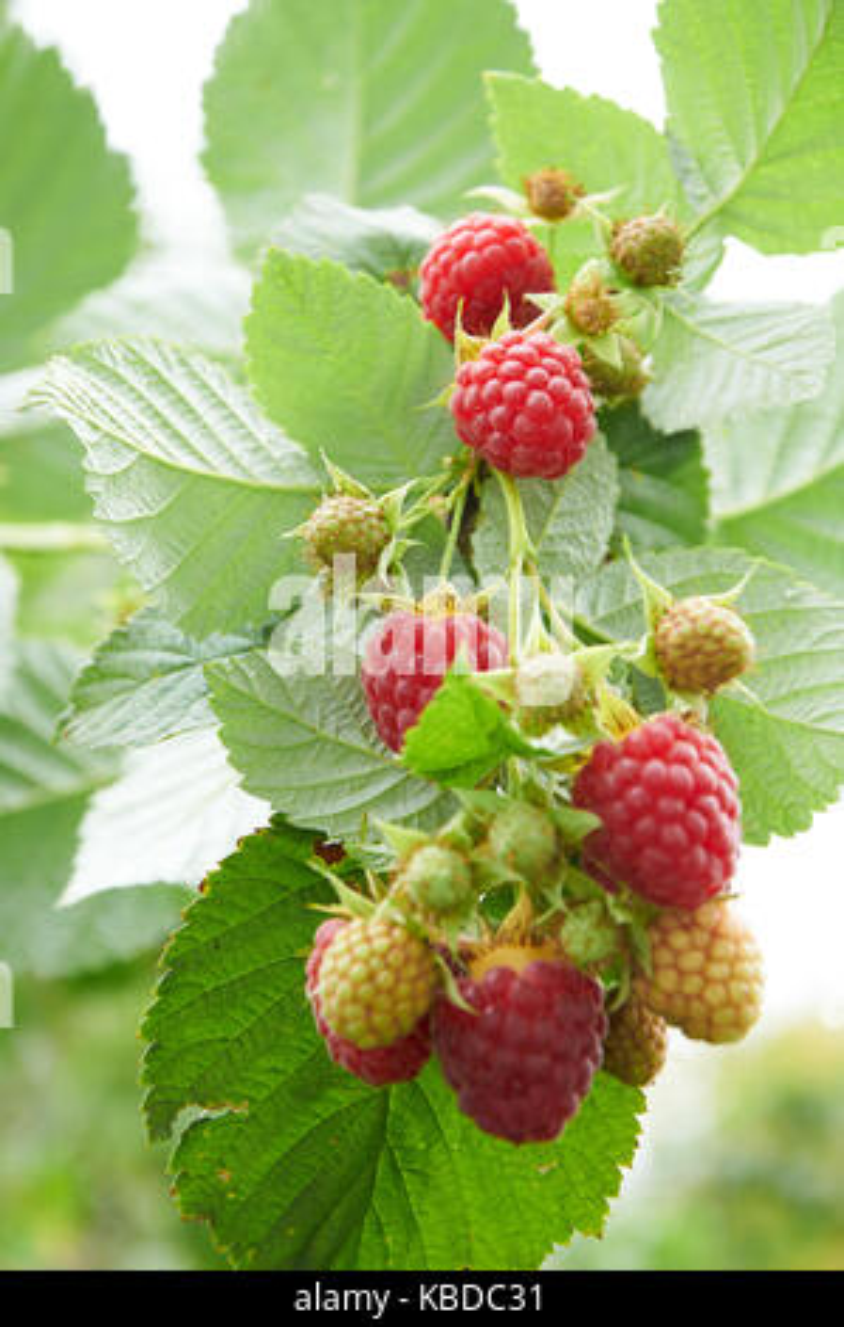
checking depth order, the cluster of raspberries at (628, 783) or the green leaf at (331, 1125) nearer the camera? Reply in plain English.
The cluster of raspberries is closer to the camera.

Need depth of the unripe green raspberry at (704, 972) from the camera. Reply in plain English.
Looks like 22 centimetres.

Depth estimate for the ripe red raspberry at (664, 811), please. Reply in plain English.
22 centimetres.

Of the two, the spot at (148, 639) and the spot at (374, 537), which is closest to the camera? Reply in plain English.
I'd say the spot at (374, 537).

